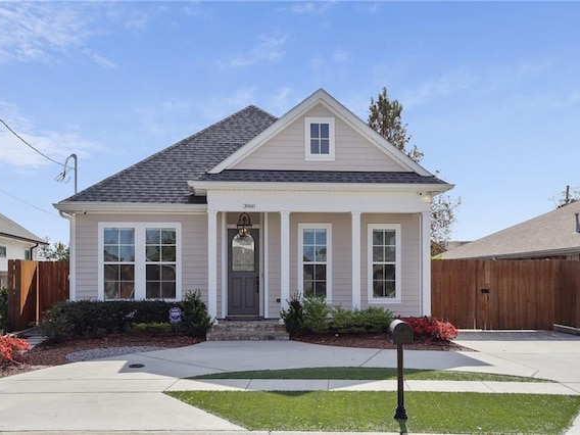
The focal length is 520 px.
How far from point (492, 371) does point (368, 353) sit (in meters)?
2.56

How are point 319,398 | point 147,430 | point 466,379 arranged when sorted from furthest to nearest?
point 466,379, point 319,398, point 147,430

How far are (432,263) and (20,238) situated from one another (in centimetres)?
1953

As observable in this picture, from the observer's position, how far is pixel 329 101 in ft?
46.5

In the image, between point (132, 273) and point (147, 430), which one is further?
point (132, 273)

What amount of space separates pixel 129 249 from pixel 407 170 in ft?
26.3

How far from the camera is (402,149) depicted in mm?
28441

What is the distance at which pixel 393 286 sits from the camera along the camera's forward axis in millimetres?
14407

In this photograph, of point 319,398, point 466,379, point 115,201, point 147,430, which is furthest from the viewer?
point 115,201

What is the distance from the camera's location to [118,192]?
1427 cm

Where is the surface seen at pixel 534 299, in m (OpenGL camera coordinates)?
(7.15, -2.40, -15.14)

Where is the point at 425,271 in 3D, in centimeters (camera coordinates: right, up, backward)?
(360, -143, -1374)

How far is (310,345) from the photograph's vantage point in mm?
11793

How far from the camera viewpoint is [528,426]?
598cm

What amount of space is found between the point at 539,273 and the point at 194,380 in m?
11.3

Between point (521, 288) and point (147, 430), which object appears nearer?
point (147, 430)

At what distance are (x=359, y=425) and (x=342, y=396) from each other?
1.14 meters

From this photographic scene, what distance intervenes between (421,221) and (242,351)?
6.17m

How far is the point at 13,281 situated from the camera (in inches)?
568

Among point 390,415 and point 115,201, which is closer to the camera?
point 390,415

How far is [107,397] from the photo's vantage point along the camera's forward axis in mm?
7121

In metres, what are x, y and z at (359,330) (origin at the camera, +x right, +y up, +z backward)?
(1.74, -2.81, -12.85)

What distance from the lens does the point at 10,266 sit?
1452cm
